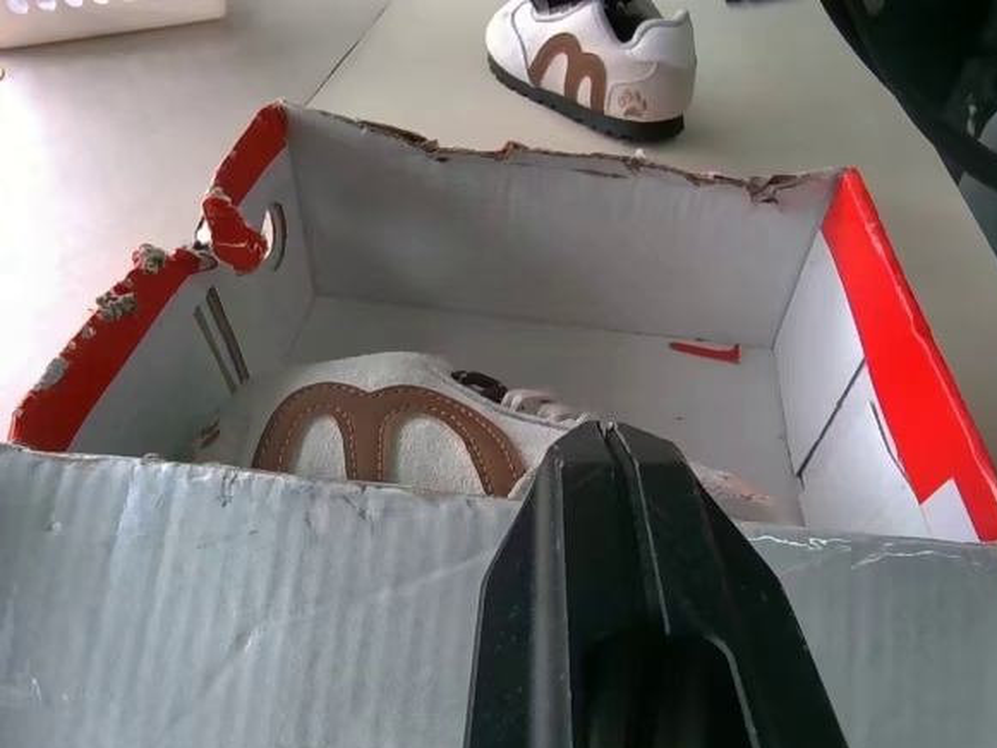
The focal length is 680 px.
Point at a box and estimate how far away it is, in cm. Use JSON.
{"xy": [738, 318], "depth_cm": 24.0}
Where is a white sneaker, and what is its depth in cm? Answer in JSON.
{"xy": [635, 59], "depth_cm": 32.7}
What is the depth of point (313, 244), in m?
0.235
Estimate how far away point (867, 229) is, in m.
0.183
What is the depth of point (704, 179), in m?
0.208
